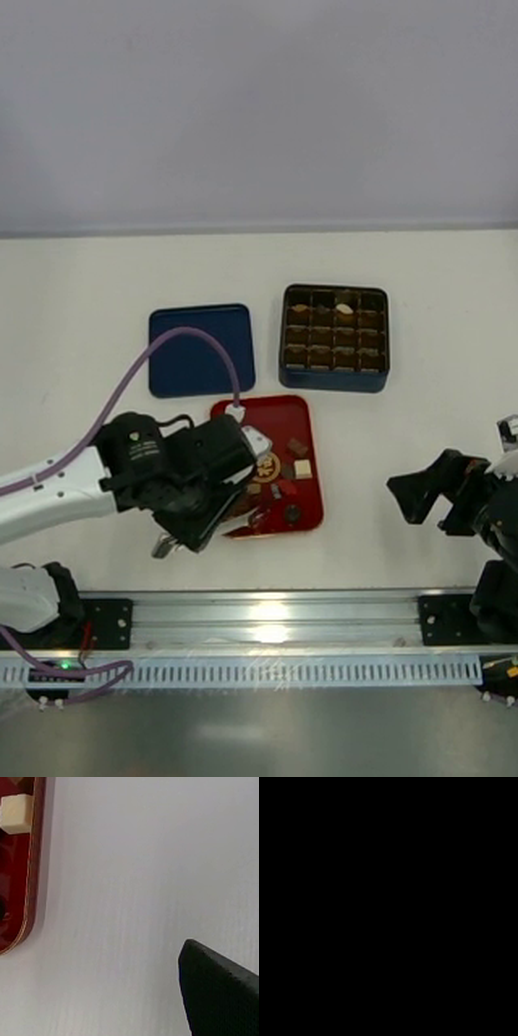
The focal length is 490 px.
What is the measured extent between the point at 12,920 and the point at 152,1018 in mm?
122

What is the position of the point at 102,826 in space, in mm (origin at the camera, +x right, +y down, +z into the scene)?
(-19, -55, 334)

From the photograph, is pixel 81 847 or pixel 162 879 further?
pixel 81 847

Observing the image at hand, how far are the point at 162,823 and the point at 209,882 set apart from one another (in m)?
0.049

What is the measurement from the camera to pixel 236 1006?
11.6 cm

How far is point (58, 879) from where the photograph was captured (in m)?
0.343

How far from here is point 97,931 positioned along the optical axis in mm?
326

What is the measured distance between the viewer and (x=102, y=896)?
0.328m

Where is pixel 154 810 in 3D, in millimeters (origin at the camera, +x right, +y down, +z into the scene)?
(16, -62, 321)

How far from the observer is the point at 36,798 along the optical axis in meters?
0.343

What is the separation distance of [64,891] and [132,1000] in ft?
0.290

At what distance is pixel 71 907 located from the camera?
33.6 cm

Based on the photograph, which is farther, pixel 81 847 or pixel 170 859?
pixel 81 847

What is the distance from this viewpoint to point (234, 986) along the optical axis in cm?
11.7

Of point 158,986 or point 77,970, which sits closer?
point 158,986

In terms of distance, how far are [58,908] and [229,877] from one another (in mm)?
116

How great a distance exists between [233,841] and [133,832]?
63 millimetres

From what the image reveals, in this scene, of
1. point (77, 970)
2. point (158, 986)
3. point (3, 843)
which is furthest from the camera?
point (3, 843)

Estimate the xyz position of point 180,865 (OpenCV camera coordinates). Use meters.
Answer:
(0.030, -0.025, 0.310)

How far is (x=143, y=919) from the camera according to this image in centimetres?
31.5

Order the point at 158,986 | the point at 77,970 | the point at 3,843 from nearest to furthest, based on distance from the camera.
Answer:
the point at 158,986 → the point at 77,970 → the point at 3,843

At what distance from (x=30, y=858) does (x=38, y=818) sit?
32 millimetres

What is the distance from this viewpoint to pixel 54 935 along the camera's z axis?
1.109 ft
